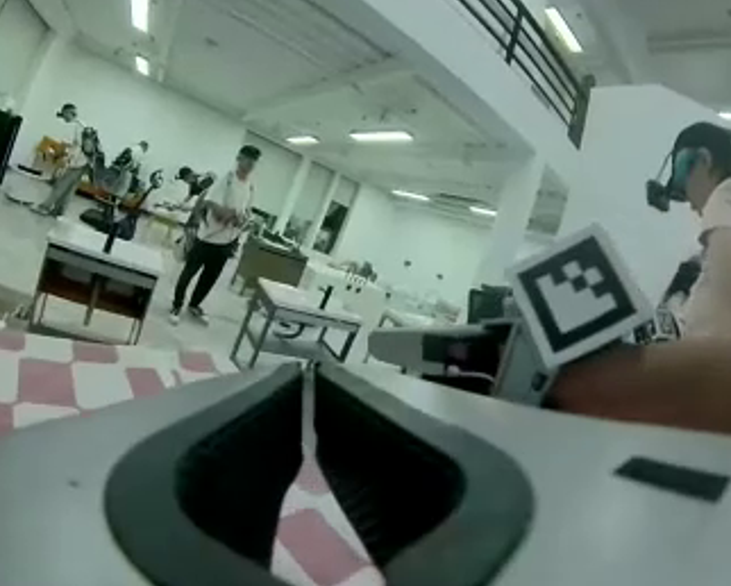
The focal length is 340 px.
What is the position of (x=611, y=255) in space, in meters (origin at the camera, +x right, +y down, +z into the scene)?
(0.136, -0.014, 0.175)

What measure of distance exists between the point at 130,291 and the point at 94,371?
177.9 cm

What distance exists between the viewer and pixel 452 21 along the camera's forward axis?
1906 mm

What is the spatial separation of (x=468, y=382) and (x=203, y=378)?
416 millimetres

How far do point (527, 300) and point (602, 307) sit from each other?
4.1 centimetres

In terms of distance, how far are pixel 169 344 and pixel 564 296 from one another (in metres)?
2.708

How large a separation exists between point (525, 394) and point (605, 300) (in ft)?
0.217

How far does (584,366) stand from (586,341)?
17mm

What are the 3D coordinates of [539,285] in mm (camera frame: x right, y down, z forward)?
(99, -1, 193)

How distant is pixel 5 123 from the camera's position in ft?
8.364

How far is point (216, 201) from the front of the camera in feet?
8.393

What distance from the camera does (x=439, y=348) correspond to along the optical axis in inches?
9.25

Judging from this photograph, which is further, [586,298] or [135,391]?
[135,391]

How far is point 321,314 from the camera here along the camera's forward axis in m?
2.234

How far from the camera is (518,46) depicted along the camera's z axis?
8.787 feet

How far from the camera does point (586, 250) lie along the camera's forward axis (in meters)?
0.182

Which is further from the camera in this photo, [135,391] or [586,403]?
[135,391]

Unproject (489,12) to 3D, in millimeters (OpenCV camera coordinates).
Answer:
(1207, -2355, 2320)

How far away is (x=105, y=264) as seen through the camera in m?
1.400

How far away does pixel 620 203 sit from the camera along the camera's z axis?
3112mm
